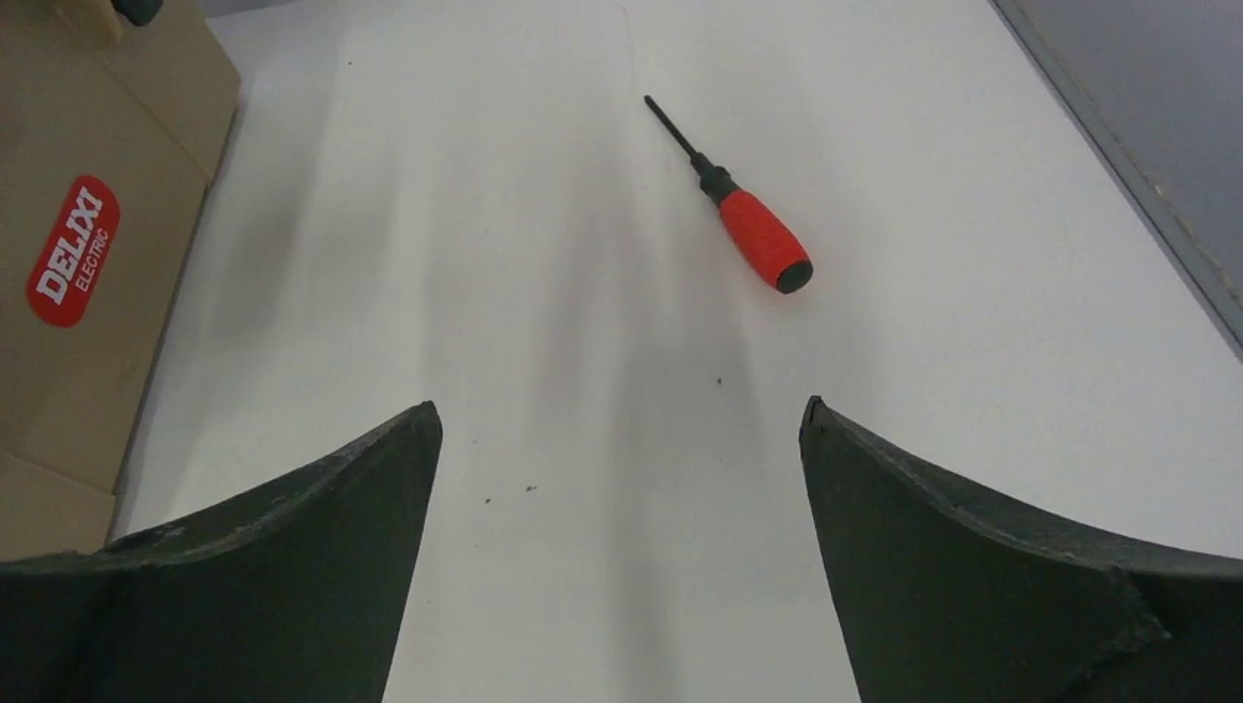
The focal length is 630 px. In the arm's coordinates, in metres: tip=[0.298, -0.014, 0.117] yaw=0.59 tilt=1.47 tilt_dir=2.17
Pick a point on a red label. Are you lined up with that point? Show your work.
Red label: pixel (57, 286)
Spot straight below the gripper: (664, 547)
Error right in the picture ≈ -0.239 m
Error up in the picture ≈ 0.098 m
Picture right, in the arm's axes = (cos(yaw), sin(yaw)) = (cos(0.59), sin(0.59)) = (0.831, 0.556)
Picture up, in the arm's axes = (-sin(yaw), cos(yaw)) = (-0.556, 0.831)
Move = error right × picture right + error up × picture up = -0.239 × (0.831, 0.556) + 0.098 × (-0.556, 0.831) = (-0.253, -0.051) m
Goal = tip + move = (0.298, -0.014) + (-0.253, -0.051) = (0.045, -0.065) m
Length of the move = √((-0.253)² + (-0.051)²) = 0.258 m
Lined up (within 0.02 m)? 0.258 ≥ 0.02, so no
